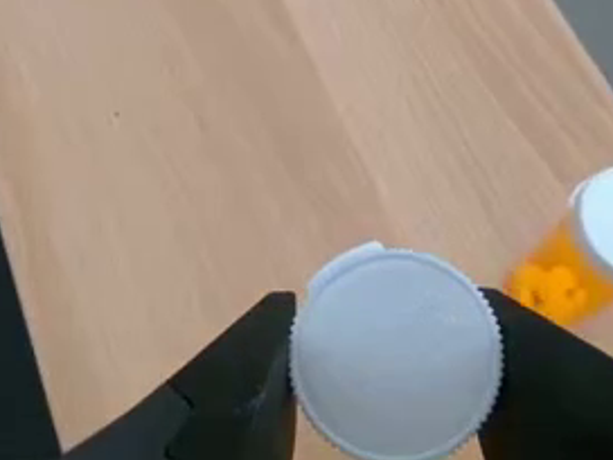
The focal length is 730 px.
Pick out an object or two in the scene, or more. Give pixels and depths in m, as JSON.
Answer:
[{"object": "white-capped medicine bottle", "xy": [395, 355], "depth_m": 0.088}, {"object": "white cap", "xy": [609, 244], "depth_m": 0.151}]

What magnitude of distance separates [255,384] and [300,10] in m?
0.19

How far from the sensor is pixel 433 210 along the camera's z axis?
0.22 meters

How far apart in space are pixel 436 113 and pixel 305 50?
0.05 meters

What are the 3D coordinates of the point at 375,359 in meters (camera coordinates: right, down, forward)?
(0.008, 0.015, 0.088)

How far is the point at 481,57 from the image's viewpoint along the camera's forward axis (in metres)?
0.24

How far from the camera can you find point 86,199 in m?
0.21

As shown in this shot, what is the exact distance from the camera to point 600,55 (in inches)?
55.74

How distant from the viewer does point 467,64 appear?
0.778 feet

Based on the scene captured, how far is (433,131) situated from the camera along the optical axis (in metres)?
0.23

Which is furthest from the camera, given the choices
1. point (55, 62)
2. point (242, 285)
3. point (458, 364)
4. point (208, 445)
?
point (55, 62)

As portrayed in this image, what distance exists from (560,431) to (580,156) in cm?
17.0

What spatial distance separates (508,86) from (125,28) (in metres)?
0.13

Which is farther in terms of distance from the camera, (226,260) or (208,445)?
(226,260)

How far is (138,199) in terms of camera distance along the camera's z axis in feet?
0.70

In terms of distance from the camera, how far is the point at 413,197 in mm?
220

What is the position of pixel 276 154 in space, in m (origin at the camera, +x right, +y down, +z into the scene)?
(-0.009, -0.023, 0.222)

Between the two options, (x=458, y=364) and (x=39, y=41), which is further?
(x=39, y=41)
